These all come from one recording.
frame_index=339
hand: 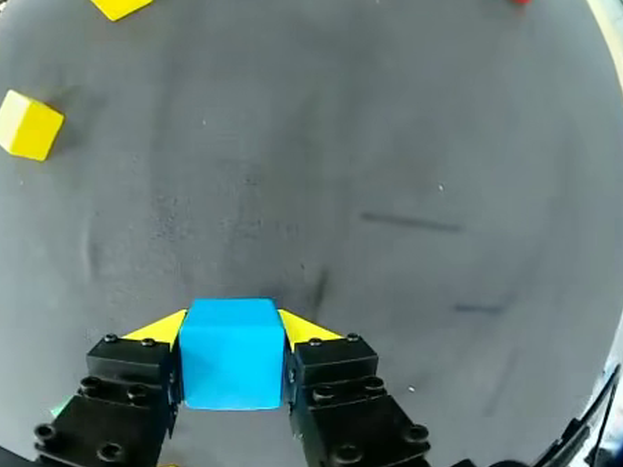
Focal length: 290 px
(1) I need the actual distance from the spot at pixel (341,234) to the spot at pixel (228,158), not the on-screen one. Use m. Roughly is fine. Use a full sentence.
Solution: A string stretched from the spot at pixel (341,234) to the spot at pixel (228,158) would measure 0.06 m.
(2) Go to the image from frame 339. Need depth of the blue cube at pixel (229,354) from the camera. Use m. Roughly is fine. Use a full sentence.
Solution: Seen from the camera, the blue cube at pixel (229,354) lies at a depth of 0.08 m.
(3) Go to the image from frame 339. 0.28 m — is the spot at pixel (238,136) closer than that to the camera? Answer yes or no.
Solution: Yes
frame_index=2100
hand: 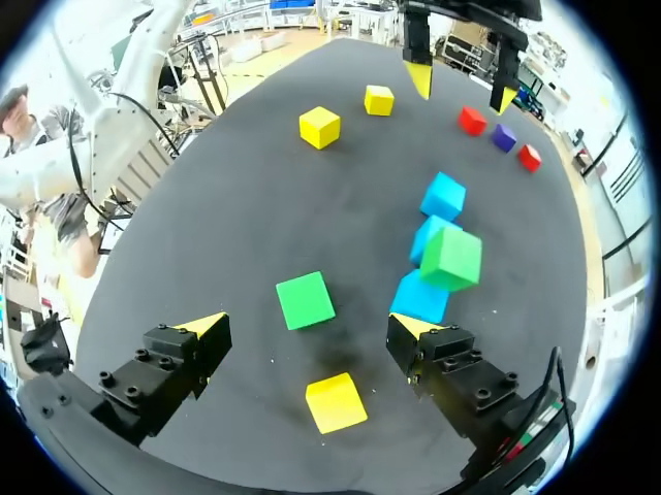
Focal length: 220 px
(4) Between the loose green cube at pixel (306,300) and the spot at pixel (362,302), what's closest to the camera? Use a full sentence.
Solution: Out of the loose green cube at pixel (306,300) and the spot at pixel (362,302), closest to the camera is the loose green cube at pixel (306,300).
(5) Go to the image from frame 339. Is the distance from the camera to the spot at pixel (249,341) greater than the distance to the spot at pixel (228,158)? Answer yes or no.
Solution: No
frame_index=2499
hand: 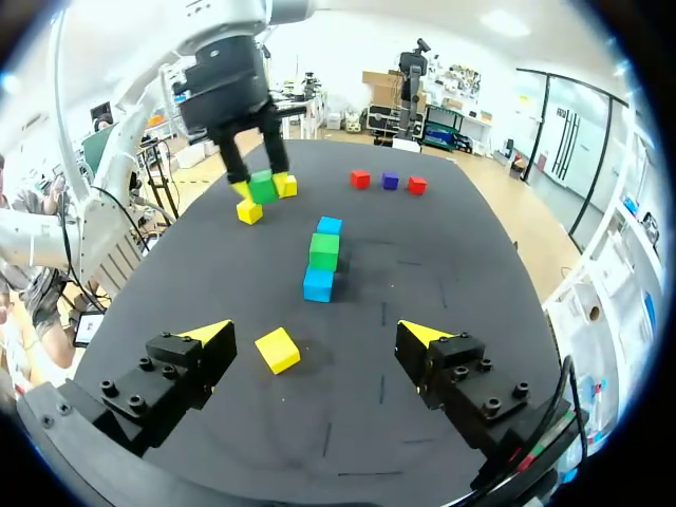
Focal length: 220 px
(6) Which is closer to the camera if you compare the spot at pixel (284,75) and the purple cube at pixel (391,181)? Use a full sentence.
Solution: Weighing the spot at pixel (284,75) against the purple cube at pixel (391,181) for camera distance, the nearer is the purple cube at pixel (391,181).
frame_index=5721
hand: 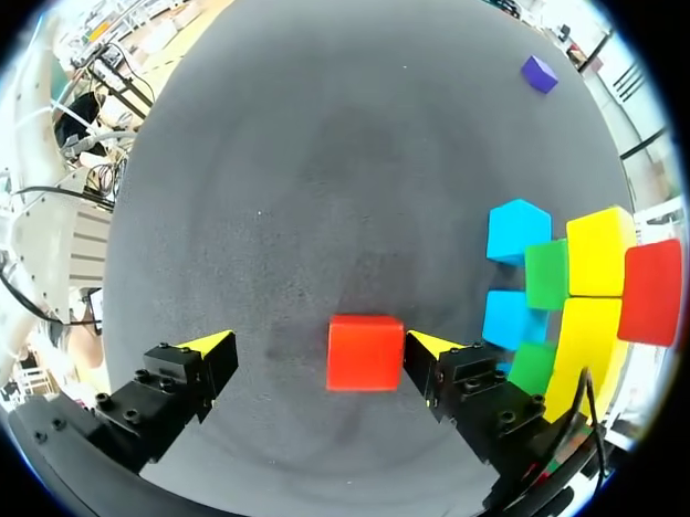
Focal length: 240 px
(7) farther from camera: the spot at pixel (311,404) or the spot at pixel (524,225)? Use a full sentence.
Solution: Comparing the spot at pixel (524,225) and the spot at pixel (311,404), the more distant object is the spot at pixel (311,404).
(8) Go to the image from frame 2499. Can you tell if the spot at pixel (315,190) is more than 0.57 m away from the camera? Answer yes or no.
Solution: No
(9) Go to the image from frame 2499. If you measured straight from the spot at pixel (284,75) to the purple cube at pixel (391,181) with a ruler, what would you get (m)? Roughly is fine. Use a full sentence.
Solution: In the real scene, the spot at pixel (284,75) and the purple cube at pixel (391,181) are separated by 4.23 m, point to point.
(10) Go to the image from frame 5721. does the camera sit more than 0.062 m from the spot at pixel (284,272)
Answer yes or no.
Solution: Yes
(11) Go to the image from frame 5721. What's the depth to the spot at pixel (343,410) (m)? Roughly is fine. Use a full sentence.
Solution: Seen from the camera, the spot at pixel (343,410) lies at a depth of 0.11 m.
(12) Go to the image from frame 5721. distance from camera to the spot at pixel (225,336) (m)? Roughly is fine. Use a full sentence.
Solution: Relative to the camera, the spot at pixel (225,336) sits at a depth of 0.09 m.
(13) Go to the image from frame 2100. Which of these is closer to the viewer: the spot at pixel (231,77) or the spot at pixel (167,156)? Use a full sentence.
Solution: Comparing the spot at pixel (231,77) and the spot at pixel (167,156), the smaller distance from the camera belongs to the spot at pixel (167,156).
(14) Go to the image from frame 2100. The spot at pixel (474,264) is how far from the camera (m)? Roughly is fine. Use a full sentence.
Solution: The range from the camera to the spot at pixel (474,264) is 0.10 m.
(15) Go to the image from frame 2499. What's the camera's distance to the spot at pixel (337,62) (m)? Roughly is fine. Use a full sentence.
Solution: The range from the camera to the spot at pixel (337,62) is 3.06 m.
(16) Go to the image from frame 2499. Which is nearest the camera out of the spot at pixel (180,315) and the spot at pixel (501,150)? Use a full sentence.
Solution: Between the spot at pixel (180,315) and the spot at pixel (501,150), the one closer to the camera is the spot at pixel (180,315).
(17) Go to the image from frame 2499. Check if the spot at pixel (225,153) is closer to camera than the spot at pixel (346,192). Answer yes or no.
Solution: Yes
